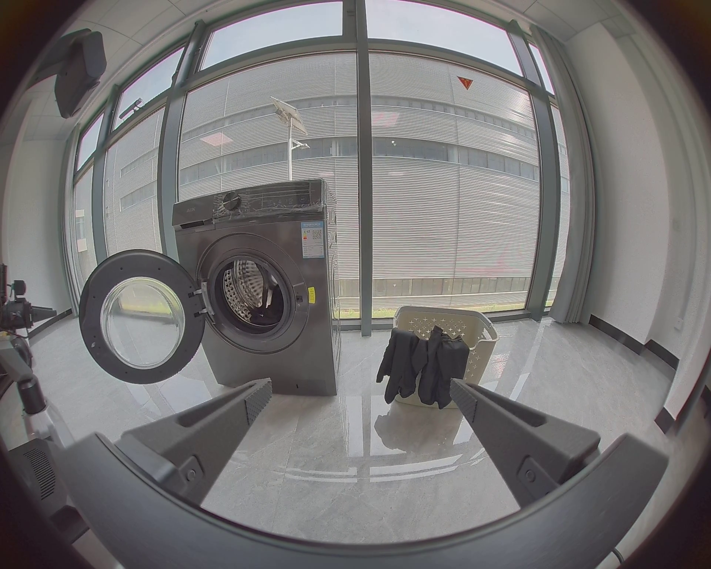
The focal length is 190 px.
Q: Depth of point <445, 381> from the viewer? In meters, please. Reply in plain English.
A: I'd estimate 0.55 m.
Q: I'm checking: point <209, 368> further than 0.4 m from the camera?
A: yes
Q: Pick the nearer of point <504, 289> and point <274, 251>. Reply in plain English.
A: The closer one is point <274, 251>.
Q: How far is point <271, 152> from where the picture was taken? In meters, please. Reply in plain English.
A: Around 1.01 m.
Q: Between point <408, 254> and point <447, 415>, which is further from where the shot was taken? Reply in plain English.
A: Point <408, 254> is more distant.
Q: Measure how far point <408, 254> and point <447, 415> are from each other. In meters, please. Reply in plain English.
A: Roughly 0.92 m in a straight line.
